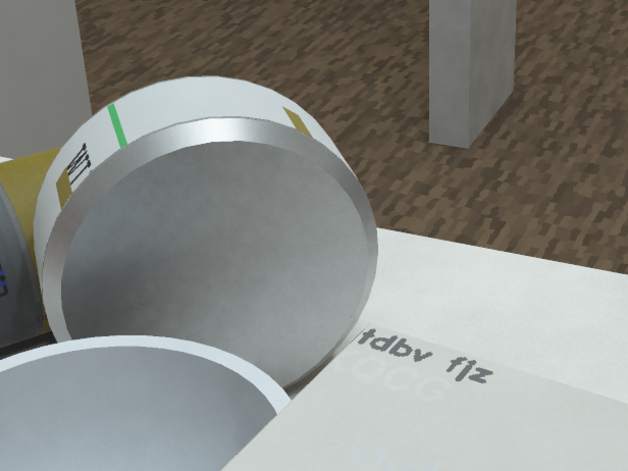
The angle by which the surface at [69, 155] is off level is 43°.
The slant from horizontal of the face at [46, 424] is 80°.
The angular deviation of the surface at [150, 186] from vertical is 0°.
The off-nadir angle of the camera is 60°.
